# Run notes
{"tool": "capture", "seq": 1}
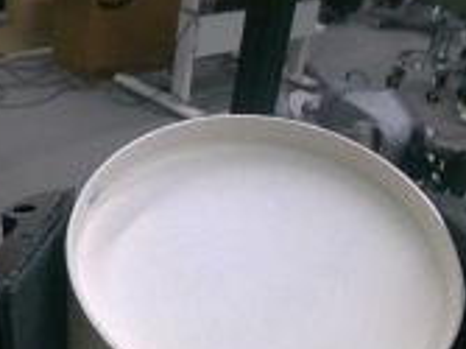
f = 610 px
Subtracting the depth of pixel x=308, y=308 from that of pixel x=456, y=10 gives 2.65 metres.
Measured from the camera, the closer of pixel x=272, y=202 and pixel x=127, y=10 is pixel x=272, y=202.
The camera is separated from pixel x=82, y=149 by 2.04 metres.
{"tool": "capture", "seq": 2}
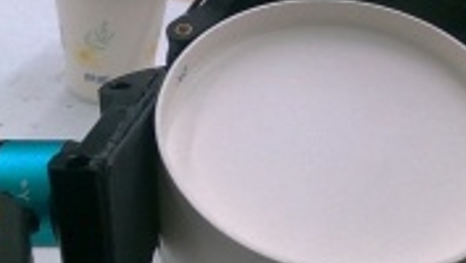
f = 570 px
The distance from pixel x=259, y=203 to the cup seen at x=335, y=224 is 0.01 metres.
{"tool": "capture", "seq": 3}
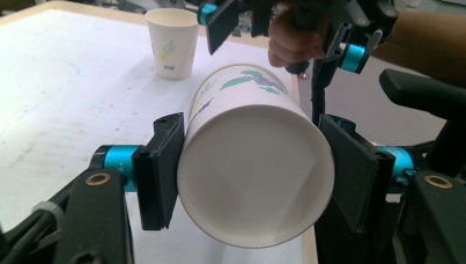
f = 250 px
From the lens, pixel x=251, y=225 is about 0.09 metres away.
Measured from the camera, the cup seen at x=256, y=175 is 0.08 metres away.
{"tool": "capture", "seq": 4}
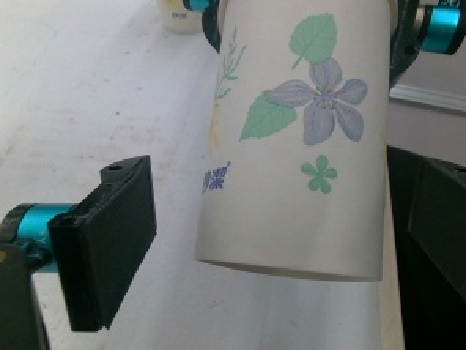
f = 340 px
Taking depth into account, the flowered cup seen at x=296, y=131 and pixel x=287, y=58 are 0.02 metres apart.
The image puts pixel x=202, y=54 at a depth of 0.32 metres.
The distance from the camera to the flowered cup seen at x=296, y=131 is 0.09 metres.
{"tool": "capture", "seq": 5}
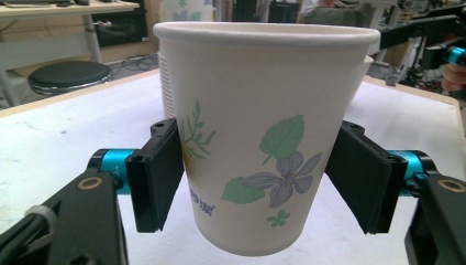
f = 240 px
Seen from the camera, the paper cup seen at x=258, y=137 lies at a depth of 0.07 metres.
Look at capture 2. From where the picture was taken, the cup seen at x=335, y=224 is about 0.08 metres away.
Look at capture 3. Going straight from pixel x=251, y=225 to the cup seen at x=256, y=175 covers 0.02 metres.
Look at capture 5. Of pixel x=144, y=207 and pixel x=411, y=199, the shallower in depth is pixel x=144, y=207.
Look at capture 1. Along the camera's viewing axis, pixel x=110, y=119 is 2.27 metres out.
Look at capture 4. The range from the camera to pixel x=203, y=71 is 0.31 metres.
